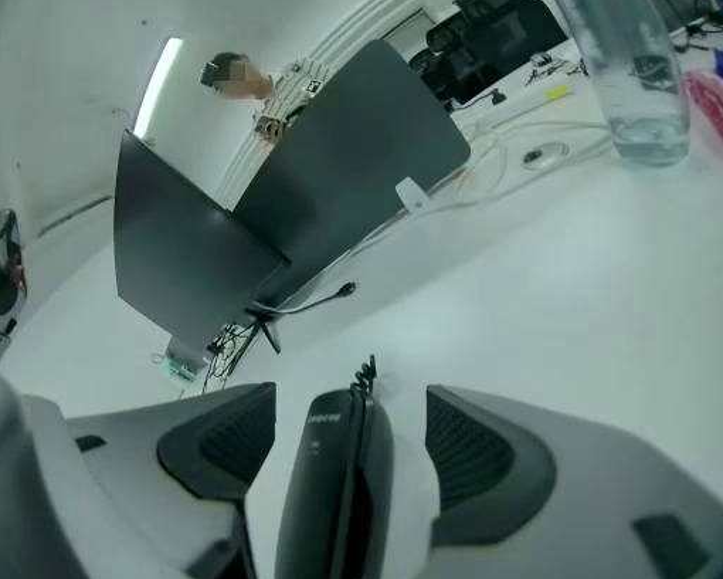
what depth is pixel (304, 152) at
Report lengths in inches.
12.5
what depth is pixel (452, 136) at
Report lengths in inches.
11.3
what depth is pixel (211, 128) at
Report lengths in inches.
94.5
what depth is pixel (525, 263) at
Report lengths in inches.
6.6
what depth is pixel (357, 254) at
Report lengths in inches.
17.4
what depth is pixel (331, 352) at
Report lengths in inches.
11.7
